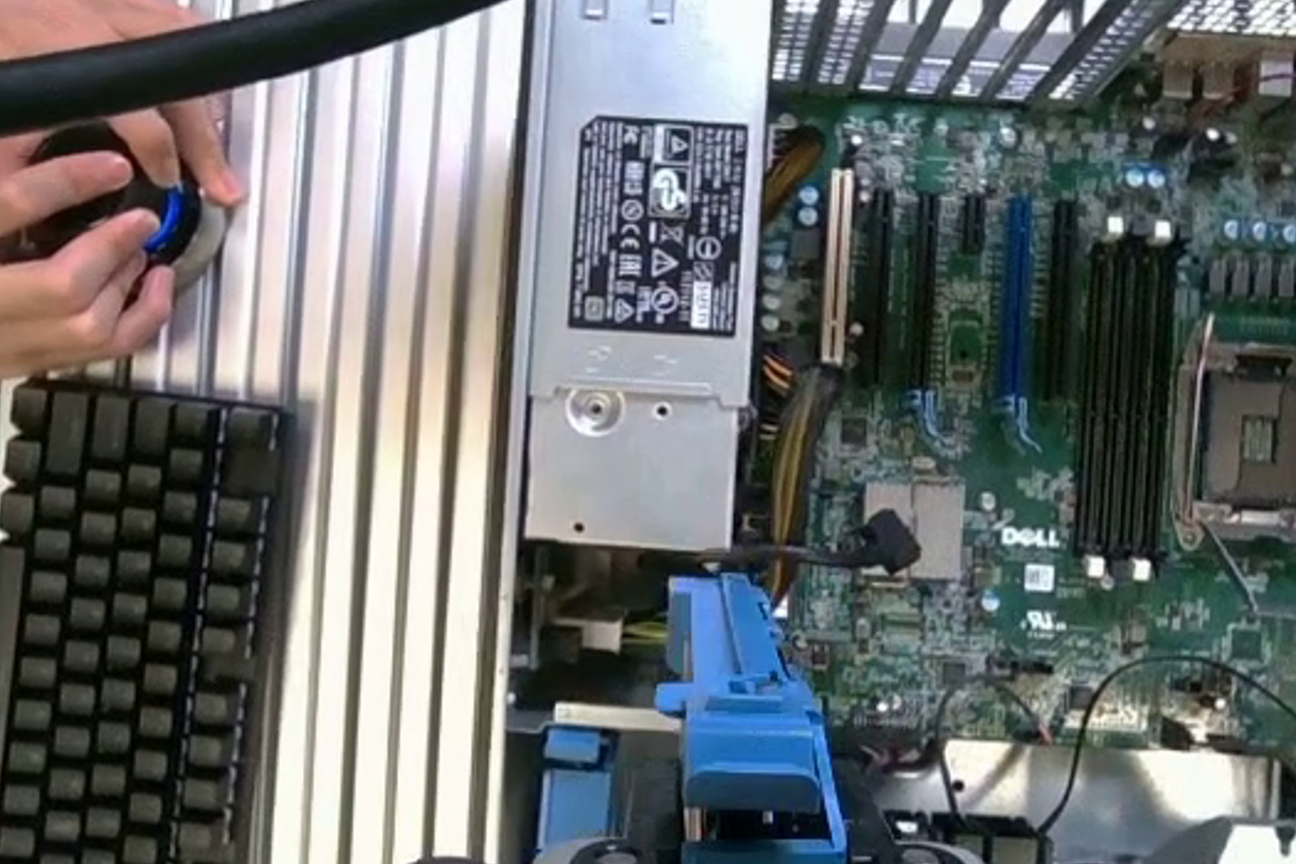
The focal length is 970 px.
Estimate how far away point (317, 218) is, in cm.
46.4
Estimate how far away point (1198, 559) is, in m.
0.441
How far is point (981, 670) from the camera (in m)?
0.443
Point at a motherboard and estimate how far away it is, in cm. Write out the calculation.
Pixel: (1144, 408)
Edges: (1109, 107), (1109, 672)
Size in the image = 672 - 107 = 565 px
Real size ≈ 25.8 cm
Depth = focal length · real size / size in the image = 970 · 25.8 / 565 = 44.3 cm
